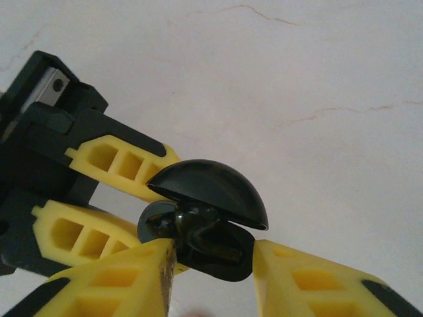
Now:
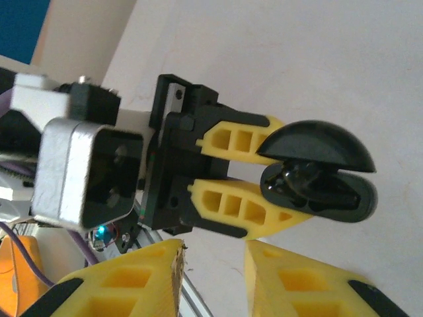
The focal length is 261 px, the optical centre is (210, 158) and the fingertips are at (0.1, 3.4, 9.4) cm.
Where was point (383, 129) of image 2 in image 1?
[252, 173]
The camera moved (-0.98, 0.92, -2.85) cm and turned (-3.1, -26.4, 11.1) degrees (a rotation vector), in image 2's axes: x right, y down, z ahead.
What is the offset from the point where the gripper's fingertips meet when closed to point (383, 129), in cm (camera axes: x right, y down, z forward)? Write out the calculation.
In image 1: (252, 173)
Lens distortion: small, but the shift is too small to rely on once the turn is undone
Depth ≈ 22.0 cm
Right of the camera ≈ 14.8 cm
Down from the camera ≈ -2.5 cm
Offset = (right, down, depth) - fingertips = (14.8, -2.5, 22.0) - (0.1, 3.4, 9.4) = (14.7, -5.9, 12.6) cm
Between the fingers? no
